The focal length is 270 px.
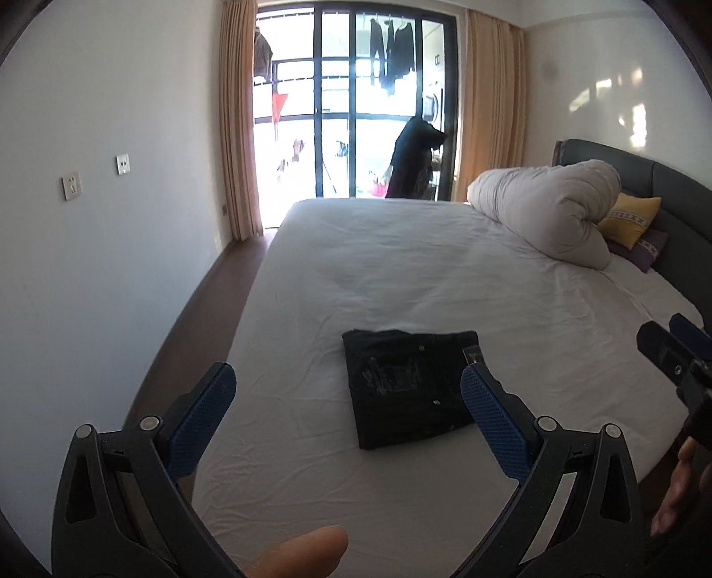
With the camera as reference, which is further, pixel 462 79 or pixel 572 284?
pixel 462 79

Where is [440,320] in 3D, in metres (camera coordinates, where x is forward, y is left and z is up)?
(0.608, -0.209, -0.074)

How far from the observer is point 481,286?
0.740 metres

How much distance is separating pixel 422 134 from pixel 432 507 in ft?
7.261

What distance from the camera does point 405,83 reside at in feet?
7.121

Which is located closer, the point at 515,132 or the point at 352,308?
the point at 352,308

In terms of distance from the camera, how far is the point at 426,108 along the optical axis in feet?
7.590

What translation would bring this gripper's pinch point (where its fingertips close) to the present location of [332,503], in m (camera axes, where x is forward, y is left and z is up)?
(0.157, 0.024, -0.256)

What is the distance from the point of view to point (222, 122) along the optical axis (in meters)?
1.697

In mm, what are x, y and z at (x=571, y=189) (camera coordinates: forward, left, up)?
(815, -924, 413)

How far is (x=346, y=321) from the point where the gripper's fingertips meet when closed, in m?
0.468

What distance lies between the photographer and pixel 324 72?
2.075 metres

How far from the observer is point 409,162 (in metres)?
1.973

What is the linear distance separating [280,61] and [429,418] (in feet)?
9.987

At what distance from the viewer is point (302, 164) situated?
2613mm

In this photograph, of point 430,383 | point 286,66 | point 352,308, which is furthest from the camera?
point 286,66

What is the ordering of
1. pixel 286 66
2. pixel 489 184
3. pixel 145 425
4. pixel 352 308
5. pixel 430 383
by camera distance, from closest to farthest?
pixel 145 425
pixel 430 383
pixel 352 308
pixel 489 184
pixel 286 66

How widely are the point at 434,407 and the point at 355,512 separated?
0.207m

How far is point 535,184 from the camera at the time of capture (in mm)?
1009

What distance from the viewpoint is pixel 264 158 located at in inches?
99.50

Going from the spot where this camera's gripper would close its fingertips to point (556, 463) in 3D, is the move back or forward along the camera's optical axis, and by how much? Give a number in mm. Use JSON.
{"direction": "back", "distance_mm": 83}

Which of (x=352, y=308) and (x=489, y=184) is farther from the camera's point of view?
(x=489, y=184)

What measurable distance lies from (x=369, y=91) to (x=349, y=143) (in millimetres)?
604

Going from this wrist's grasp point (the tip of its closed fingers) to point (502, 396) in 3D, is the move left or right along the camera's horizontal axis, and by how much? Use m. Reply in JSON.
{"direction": "right", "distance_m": 0.056}

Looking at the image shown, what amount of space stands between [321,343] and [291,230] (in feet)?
2.134

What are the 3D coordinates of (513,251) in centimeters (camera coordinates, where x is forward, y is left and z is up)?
(98.5, -67.3, 15.3)

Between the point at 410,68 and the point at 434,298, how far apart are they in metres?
2.660
